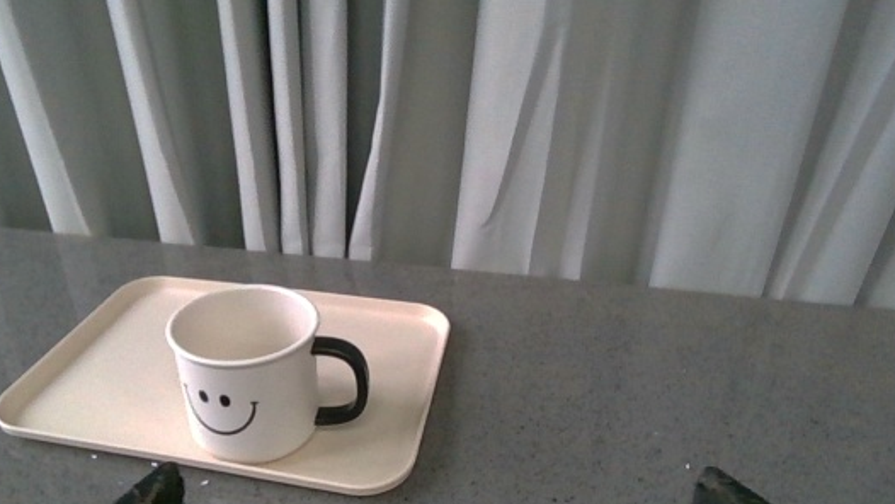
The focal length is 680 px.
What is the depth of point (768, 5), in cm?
48.7
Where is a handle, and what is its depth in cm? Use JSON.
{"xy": [327, 346], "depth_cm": 42.7}
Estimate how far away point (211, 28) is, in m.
0.622
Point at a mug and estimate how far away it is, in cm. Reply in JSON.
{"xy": [244, 343], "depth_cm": 47.5}
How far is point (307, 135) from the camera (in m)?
0.635
